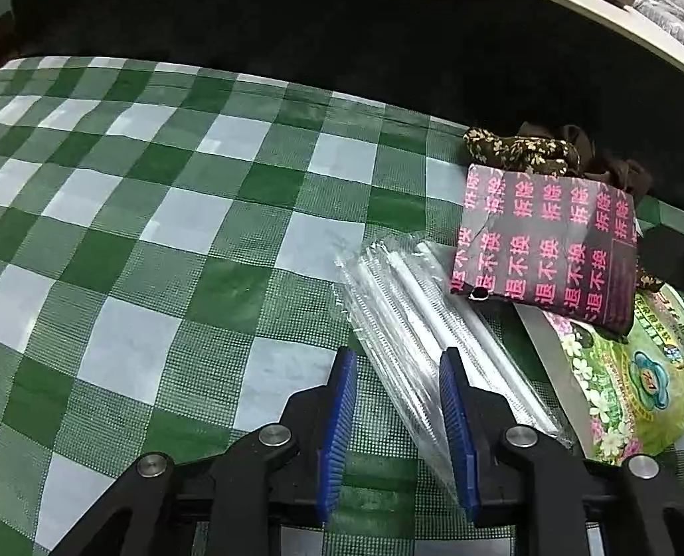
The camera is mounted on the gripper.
Q1. what is distance between the surface at (526, 470) and the surface at (169, 418)
Report lengths in centimetres.
A1. Around 10.0 cm.

Q2. Estimate the camera's range to the surface at (216, 143). Report lengths in centimetres.
A2. 18.9 cm.

Q3. Would you say the surface at (69, 95) is behind the surface at (169, 418), depth-wise, from the camera's view?
A3. Yes

Q4. What is the depth value of the surface at (526, 470) (centimetres)?
A4. About 6.8 cm.

Q5. how far is it the surface at (69, 95) to the surface at (72, 264)
Report lengths in centimetres.
A5. Approximately 14.4 cm.

